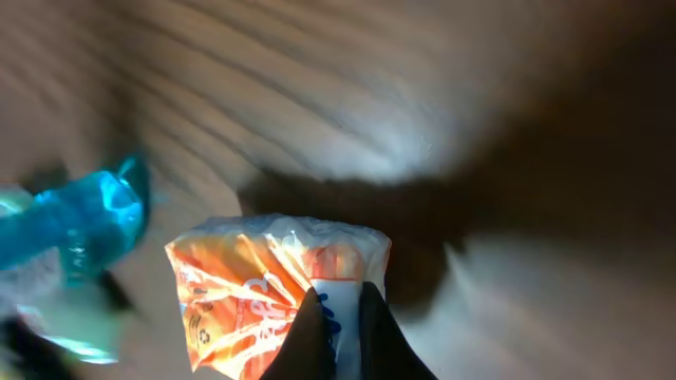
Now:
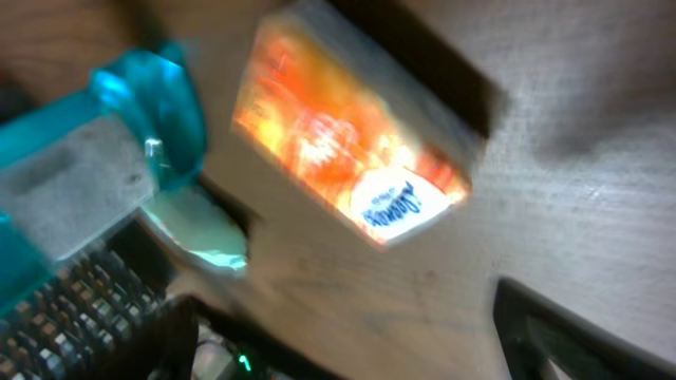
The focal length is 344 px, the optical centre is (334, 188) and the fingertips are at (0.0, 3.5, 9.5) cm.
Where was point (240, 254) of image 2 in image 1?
[110, 352]
